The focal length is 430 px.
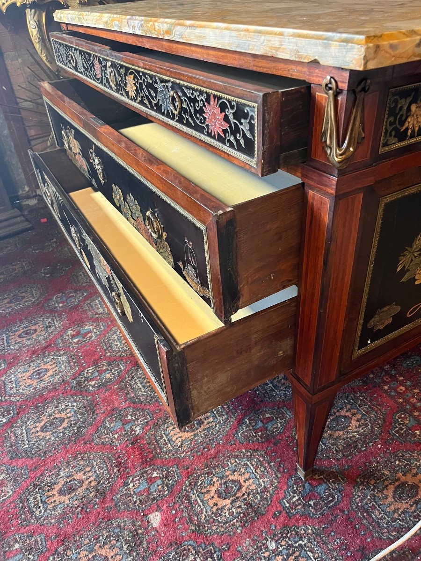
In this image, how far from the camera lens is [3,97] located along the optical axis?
6.11 feet

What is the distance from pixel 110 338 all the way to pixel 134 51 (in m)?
0.78

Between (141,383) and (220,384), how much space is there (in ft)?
1.60

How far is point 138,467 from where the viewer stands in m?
0.92

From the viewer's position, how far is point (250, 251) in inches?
22.8

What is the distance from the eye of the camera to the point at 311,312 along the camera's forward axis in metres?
0.67

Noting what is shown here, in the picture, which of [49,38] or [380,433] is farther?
[49,38]

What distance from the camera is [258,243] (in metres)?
0.58

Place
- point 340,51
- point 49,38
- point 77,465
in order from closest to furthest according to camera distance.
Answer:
point 340,51
point 77,465
point 49,38

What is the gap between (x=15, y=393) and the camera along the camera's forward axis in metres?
1.12

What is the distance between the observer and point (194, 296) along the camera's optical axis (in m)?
0.80

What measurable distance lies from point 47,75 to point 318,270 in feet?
5.88

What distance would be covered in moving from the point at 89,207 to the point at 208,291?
2.21 feet

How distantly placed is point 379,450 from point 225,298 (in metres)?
0.56

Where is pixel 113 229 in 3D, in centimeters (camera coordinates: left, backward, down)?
(24, -107, -12)

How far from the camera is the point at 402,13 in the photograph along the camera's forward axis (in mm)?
546

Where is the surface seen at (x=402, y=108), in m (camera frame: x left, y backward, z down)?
(-0.23, -0.51, -0.20)

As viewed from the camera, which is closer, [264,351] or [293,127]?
[293,127]

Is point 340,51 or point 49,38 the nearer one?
point 340,51

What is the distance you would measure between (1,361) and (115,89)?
80 centimetres

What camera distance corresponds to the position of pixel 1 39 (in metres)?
1.77

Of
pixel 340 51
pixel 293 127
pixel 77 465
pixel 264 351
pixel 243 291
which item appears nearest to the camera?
pixel 340 51

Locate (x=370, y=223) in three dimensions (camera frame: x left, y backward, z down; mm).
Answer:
(-217, -589, -77)
